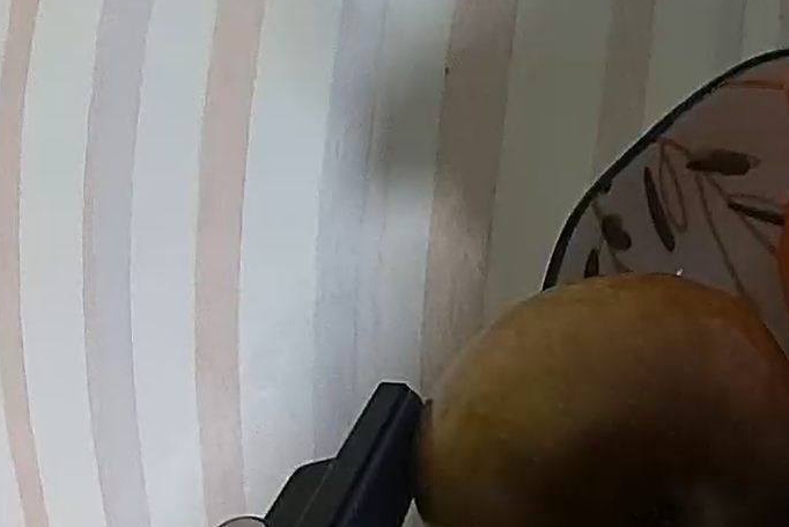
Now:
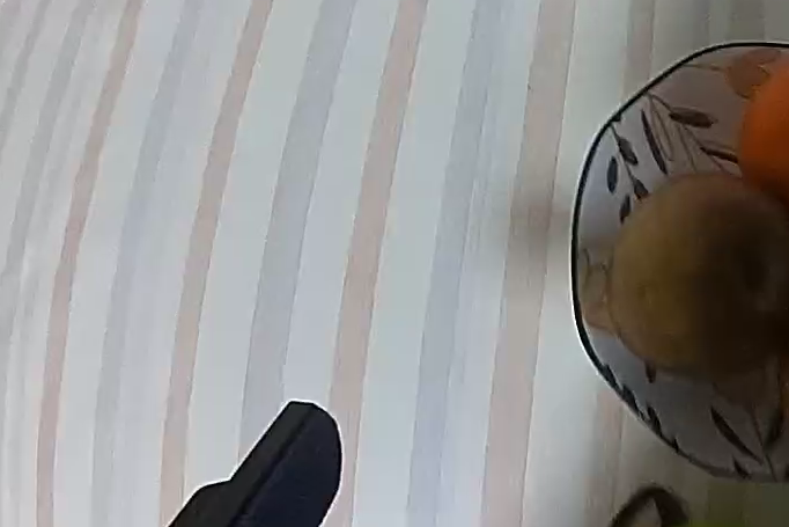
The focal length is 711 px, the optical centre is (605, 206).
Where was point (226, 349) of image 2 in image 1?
[66, 450]
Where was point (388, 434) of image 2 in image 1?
out of view
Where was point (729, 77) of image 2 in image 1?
out of view
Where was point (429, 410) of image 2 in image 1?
out of view
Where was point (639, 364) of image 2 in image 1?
out of view
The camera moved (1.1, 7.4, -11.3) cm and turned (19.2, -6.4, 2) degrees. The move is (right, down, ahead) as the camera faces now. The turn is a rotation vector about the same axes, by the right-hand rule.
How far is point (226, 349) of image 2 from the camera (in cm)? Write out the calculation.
Match in image 1: (66, 450)
Lens distortion: too large to triangulate
Estimated depth ≈ 25.8 cm
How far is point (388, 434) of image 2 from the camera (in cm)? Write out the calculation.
Match in image 1: out of view, so can't triangulate
Estimated depth ≈ 25.0 cm
